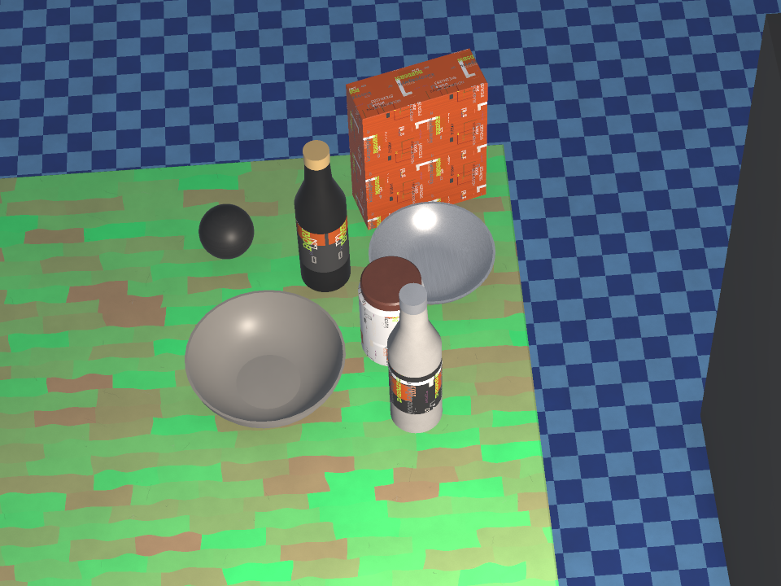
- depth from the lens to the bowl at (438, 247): 2.7 m.
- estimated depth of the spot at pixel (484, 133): 2.7 m.
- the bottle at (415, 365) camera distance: 2.5 m.
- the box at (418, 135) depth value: 2.6 m.
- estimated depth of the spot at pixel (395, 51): 3.8 m.
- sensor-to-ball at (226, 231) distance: 2.7 m.
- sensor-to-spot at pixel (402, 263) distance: 2.5 m.
